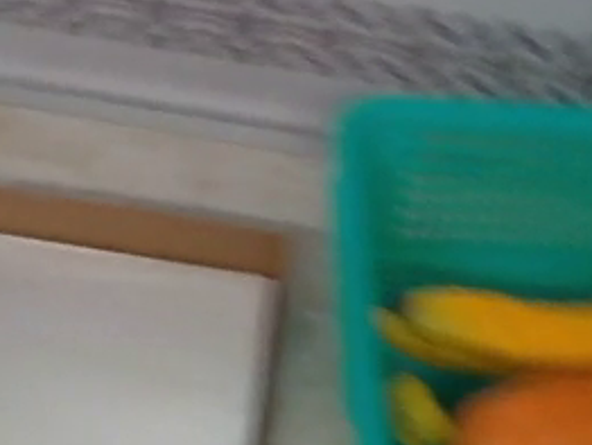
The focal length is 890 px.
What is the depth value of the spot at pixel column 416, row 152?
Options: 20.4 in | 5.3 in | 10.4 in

20.4 in

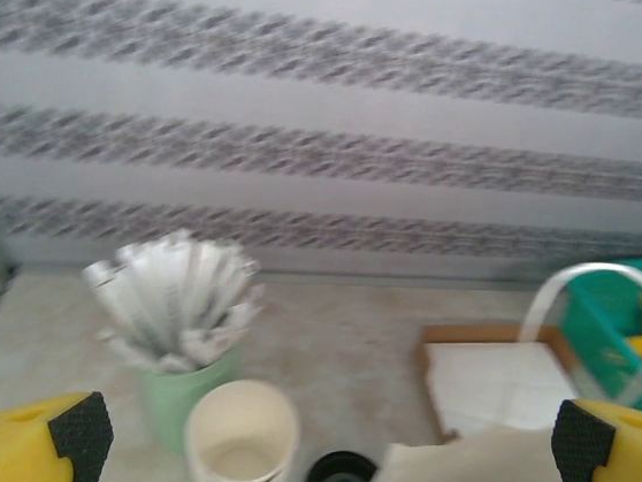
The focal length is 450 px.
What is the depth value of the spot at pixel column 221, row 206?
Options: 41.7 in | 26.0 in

26.0 in

